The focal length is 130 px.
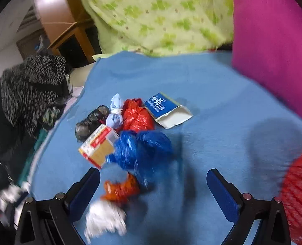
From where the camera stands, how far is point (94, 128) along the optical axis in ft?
1.027

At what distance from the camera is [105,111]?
0.335 m

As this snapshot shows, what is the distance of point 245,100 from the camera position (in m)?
0.242

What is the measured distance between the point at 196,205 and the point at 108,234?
0.151 m

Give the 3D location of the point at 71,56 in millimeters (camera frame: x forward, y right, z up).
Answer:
(844, -685, 586)

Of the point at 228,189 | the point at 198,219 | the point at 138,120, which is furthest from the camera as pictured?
the point at 138,120

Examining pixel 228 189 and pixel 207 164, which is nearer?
pixel 228 189

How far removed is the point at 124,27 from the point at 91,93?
1.697 feet

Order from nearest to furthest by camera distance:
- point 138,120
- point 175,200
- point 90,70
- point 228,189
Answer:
1. point 228,189
2. point 175,200
3. point 138,120
4. point 90,70

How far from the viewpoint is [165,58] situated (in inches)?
22.38

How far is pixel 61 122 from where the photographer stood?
464mm

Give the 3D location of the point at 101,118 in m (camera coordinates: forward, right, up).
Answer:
(0.324, -0.132, 0.011)

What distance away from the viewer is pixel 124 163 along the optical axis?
179mm

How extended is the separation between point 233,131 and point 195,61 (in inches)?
14.21

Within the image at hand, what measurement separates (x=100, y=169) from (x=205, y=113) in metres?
0.248

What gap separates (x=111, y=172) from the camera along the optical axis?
0.231 m

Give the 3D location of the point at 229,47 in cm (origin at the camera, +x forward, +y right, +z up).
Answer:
(55.2, 44.9, 44.8)

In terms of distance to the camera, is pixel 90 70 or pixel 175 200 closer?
pixel 175 200

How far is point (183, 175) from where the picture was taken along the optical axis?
18.3cm

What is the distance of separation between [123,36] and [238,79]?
861mm

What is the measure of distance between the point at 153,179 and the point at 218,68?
0.415 m

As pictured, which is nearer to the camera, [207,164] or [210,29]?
[207,164]
